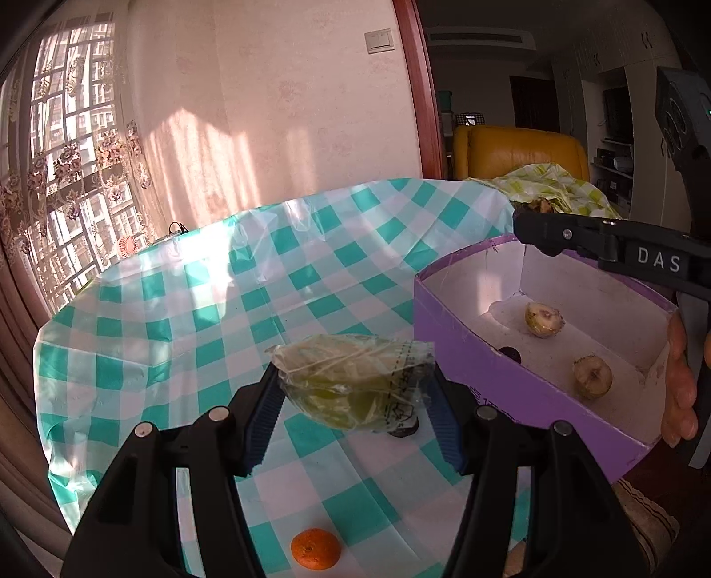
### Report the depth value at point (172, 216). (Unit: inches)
39.7 inches

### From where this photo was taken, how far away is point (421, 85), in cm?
63.7 centimeters

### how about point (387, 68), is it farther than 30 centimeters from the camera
yes

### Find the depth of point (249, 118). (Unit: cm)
88.8 centimeters

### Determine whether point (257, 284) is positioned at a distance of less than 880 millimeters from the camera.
yes

